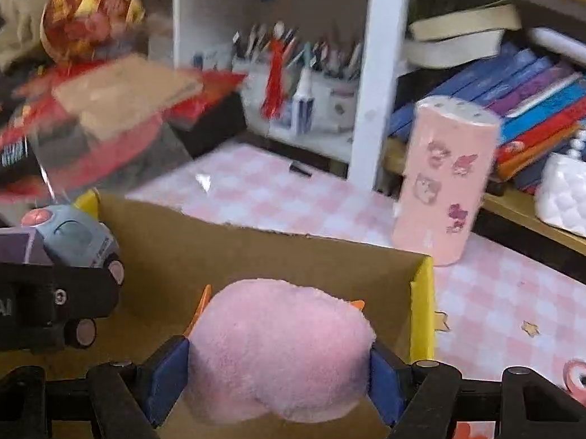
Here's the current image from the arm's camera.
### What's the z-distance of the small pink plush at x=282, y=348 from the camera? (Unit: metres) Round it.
Close to 0.12 m.

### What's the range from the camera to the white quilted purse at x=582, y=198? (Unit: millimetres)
That's 397 mm.

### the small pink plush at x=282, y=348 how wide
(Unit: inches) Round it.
Around 2 in, I'd say.

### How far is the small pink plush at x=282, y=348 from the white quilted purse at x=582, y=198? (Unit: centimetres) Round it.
47 cm

